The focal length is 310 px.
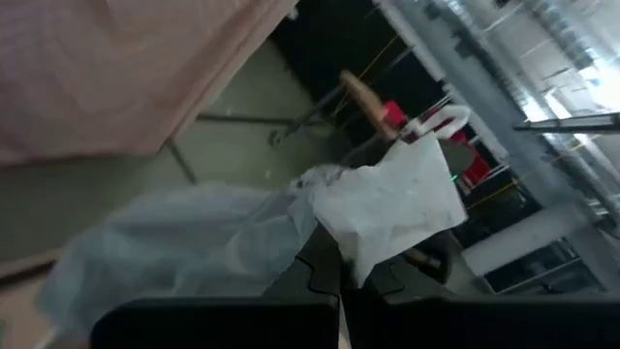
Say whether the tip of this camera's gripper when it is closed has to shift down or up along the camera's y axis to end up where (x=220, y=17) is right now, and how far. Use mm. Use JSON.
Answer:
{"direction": "up", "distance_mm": 602}

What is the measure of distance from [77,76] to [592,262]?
6096mm

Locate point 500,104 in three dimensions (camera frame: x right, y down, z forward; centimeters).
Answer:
(267.3, -103.8, 441.3)

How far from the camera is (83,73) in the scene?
38.47 inches

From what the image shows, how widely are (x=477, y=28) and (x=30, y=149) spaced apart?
4.85 metres

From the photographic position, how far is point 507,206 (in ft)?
15.47

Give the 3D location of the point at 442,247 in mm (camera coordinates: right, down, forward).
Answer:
(150, 81, 361)

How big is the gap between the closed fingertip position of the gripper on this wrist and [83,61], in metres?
1.15

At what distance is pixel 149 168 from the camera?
171.5cm

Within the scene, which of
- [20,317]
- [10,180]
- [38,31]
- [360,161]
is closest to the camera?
[20,317]

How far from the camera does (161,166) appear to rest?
1791 mm

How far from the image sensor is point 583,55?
3138mm

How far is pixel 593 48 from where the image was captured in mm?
3047

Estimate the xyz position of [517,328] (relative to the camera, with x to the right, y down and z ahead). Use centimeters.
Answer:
(2.4, 1.8, 3.6)

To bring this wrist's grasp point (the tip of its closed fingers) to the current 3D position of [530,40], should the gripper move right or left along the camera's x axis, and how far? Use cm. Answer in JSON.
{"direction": "right", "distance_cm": 260.6}

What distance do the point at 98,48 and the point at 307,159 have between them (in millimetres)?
2661

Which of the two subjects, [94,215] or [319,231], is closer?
[319,231]

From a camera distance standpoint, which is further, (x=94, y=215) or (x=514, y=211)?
(x=514, y=211)

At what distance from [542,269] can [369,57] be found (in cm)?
413.3

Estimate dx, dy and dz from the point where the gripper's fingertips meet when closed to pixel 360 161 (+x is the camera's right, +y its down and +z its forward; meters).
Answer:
(0.470, -0.176, 2.980)

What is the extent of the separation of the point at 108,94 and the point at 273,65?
369.8cm

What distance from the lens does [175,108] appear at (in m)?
1.43

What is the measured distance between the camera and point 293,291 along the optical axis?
0.194 feet

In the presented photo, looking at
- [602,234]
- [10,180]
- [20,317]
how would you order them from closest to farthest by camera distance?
[20,317] < [10,180] < [602,234]

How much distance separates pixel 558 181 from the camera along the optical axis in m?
4.46

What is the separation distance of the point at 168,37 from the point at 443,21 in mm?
4465

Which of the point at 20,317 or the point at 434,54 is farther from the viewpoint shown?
the point at 434,54
